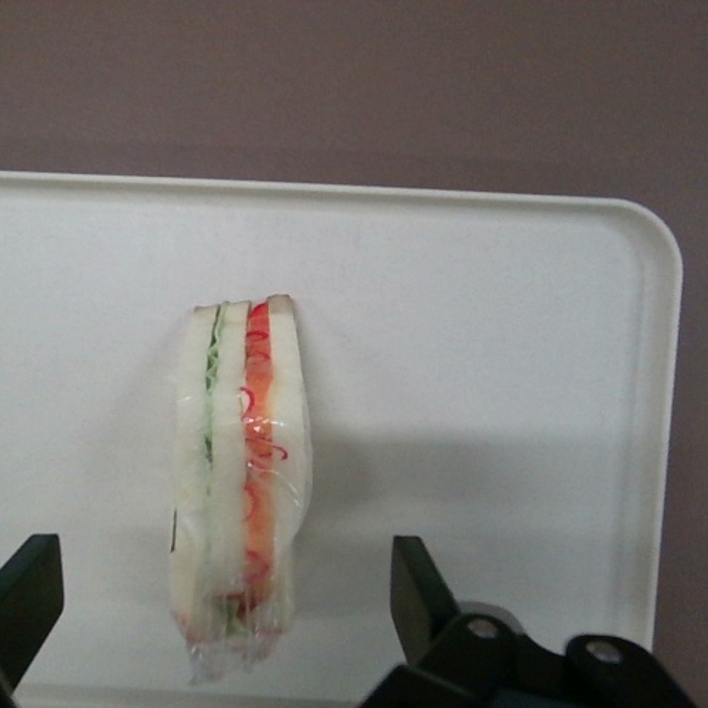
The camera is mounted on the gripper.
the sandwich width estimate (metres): 0.045
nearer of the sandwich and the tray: sandwich
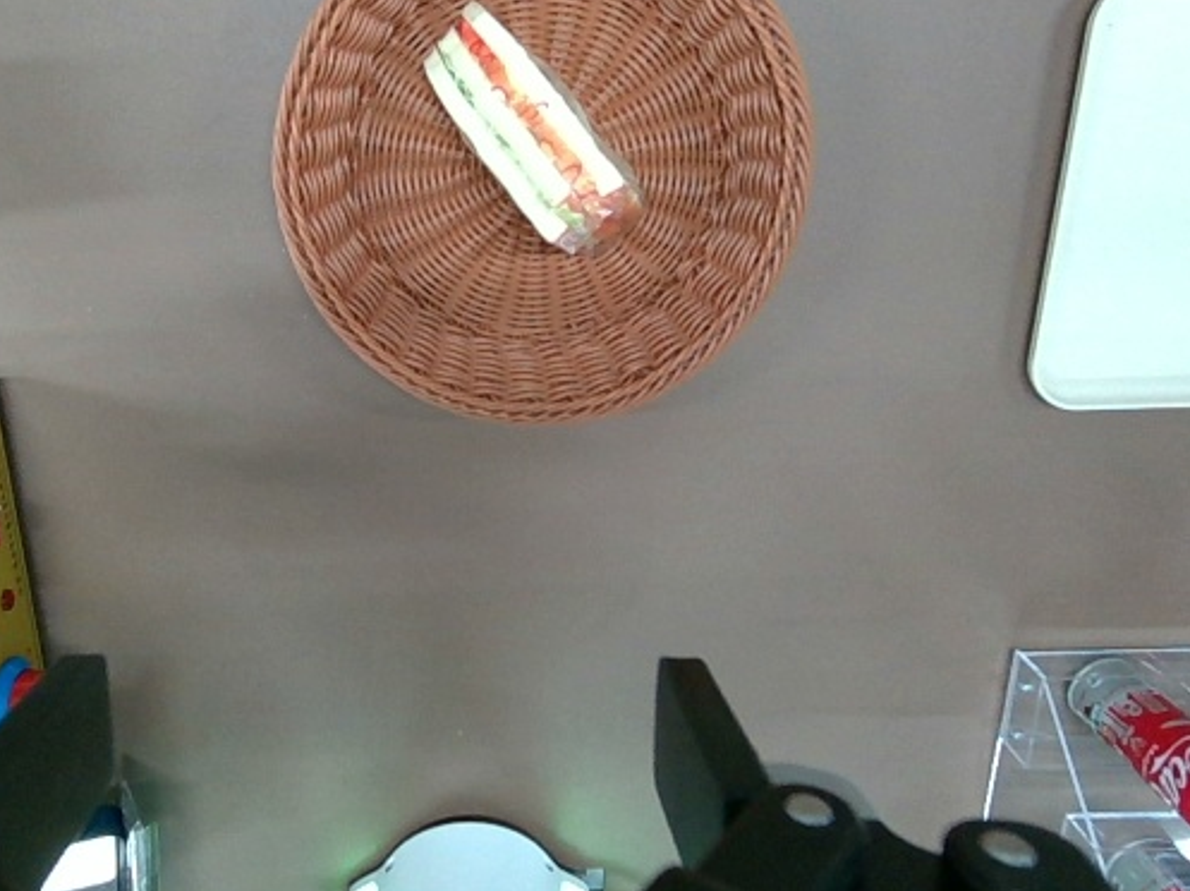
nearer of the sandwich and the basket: sandwich
